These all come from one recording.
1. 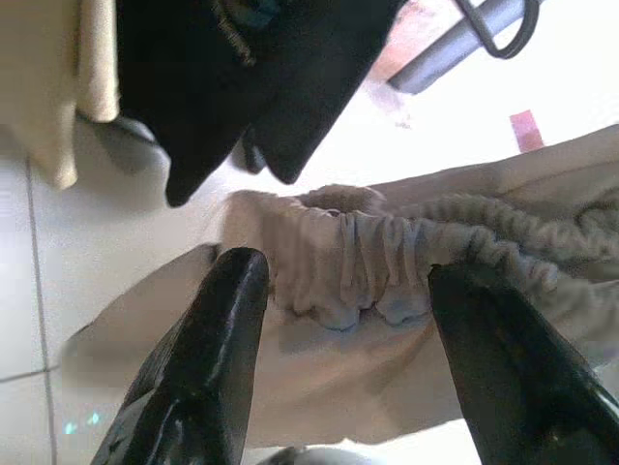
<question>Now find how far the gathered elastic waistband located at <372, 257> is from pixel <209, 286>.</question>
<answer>Roughly 0.052 m</answer>
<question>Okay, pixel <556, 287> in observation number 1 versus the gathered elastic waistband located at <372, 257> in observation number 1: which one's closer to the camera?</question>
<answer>Pixel <556, 287> in observation number 1</answer>
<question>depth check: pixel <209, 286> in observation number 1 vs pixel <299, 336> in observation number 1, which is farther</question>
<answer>Pixel <299, 336> in observation number 1</answer>
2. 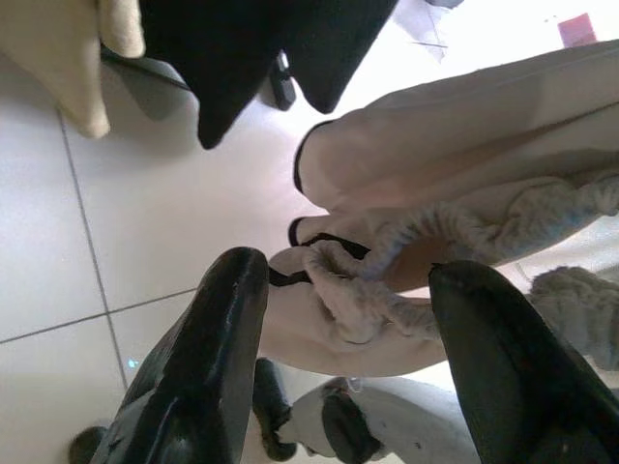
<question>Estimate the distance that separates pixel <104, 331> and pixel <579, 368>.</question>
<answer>Roughly 0.738 m</answer>
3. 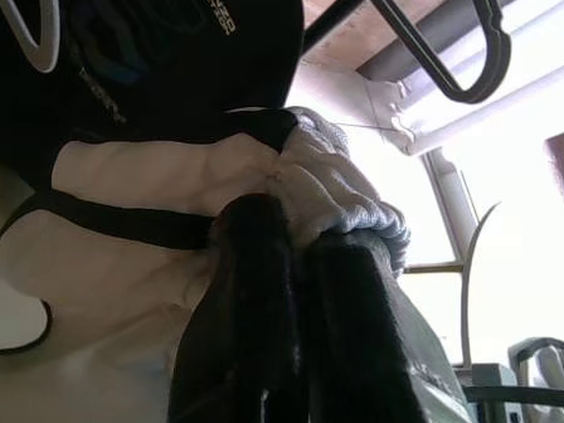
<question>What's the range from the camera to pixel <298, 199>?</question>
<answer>Roughly 0.087 m</answer>
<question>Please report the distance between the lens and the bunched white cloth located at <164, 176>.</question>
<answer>Roughly 0.124 m</answer>
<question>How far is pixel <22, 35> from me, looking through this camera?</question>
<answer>Roughly 0.278 m</answer>
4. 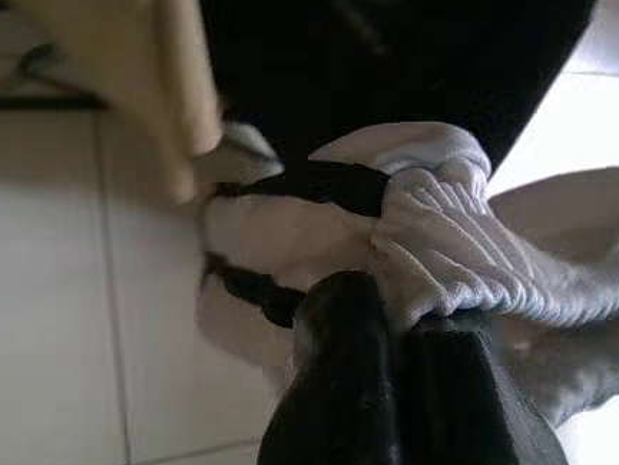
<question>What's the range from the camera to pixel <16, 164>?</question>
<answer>Roughly 0.851 m</answer>
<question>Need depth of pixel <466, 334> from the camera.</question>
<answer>Roughly 0.070 m</answer>
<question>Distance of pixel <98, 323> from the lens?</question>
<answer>Roughly 0.808 m</answer>
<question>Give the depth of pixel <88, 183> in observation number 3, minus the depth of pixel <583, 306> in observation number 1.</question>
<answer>0.045 m</answer>
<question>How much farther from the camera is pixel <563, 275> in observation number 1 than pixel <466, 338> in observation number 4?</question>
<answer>0.025 m</answer>
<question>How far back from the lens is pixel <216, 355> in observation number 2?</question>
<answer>Roughly 0.063 m</answer>
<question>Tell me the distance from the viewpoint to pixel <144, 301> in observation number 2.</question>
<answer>Roughly 0.696 m</answer>
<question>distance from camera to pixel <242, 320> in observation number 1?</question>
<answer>Roughly 0.073 m</answer>
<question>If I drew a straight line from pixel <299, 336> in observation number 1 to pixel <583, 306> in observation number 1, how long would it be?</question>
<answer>Roughly 0.075 m</answer>
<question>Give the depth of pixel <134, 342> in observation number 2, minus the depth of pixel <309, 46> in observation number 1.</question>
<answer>0.251 m</answer>
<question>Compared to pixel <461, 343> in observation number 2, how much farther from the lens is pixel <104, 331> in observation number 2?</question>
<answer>Roughly 0.577 m</answer>
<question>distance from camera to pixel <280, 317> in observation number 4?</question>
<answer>Roughly 0.122 m</answer>
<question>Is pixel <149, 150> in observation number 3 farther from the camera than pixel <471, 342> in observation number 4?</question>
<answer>Yes</answer>
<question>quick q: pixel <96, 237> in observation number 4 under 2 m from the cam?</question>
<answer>Yes</answer>
